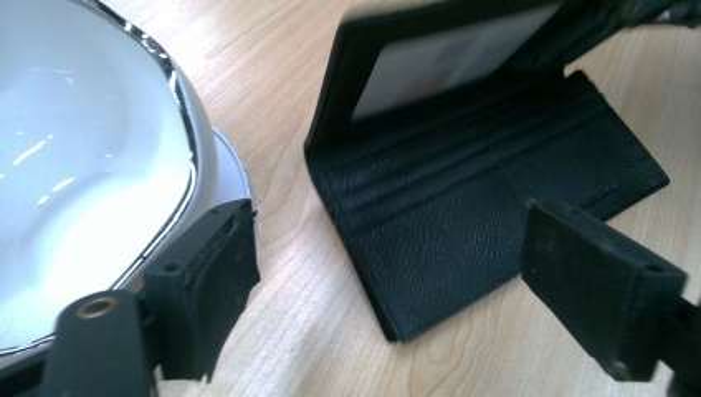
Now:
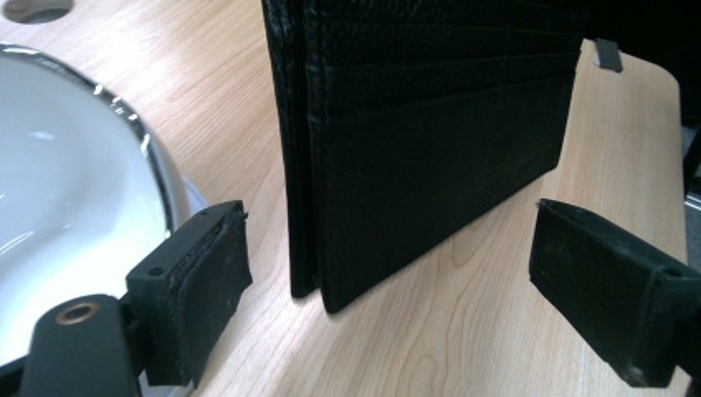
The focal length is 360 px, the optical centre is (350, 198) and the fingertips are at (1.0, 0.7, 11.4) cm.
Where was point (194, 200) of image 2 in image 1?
[224, 151]
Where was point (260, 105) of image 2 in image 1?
[293, 62]
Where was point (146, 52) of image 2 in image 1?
[185, 11]
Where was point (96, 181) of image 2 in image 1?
[134, 128]
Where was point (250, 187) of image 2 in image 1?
[280, 142]
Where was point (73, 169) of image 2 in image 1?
[113, 115]
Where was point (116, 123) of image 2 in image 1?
[148, 62]
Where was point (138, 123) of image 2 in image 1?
[168, 61]
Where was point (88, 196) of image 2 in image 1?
[126, 142]
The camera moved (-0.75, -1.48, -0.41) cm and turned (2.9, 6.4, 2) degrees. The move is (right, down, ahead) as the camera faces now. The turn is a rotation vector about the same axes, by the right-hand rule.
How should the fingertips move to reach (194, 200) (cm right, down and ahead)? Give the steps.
Same point in image 1: (224, 151)
Lens distortion: small
Corrected for the turn = (224, 151) rotated by (-2.9, -6.4, -2) degrees = (176, 173)
Parallax in y = 173 - 200 = -27 px
Pixels from centre = 173 - 198 = -25 px
Depth = (focal length × move down - pixels from centre × move ahead) / parallax = (360 × (-1.48) - (-25) × (-0.41)) / (-27) = (-532.8 - 10.25) / (-27) = -543.05 / (-27) = 20.1 cm
Right of the camera = (x - centre x) × depth / focal length = (194 - 350) × 20.1 / 360 = -8.7 cm
Down from the camera = (y - centre y) × depth / focal length = (200 - 198) × 20.1 / 360 = 0.1 cm
From the fingertips = (right, down, depth) - fingertips = (-8.7, 0.1, 20.1) - (1.0, 0.7, 11.4) = (-9.7, -0.6, 8.7) cm
Would closing now pinch that exact spot? no
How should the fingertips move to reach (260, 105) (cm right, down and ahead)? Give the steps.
Same point in image 1: (293, 62)
Lens distortion: small
Corrected for the turn = (293, 62) rotated by (-2.9, -6.4, -2) degrees = (248, 82)
Parallax in y = 82 - 105 = -23 px
Pixels from centre = 82 - 198 = -116 px
Depth = (focal length × move down - pixels from centre × move ahead) / parallax = (360 × (-1.48) - (-116) × (-0.41)) / (-23) = (-532.8 - 47.56) / (-23) = -580.36 / (-23) = 25.2 cm
Right of the camera = (x - centre x) × depth / focal length = (260 - 350) × 25.2 / 360 = -6.3 cm
Down from the camera = (y - centre y) × depth / focal length = (105 - 198) × 25.2 / 360 = -6.5 cm
From the fingertips = (right, down, depth) - fingertips = (-6.3, -6.5, 25.2) - (1.0, 0.7, 11.4) = (-7.3, -7.2, 13.8) cm
Would closing now pinch that exact spot? no
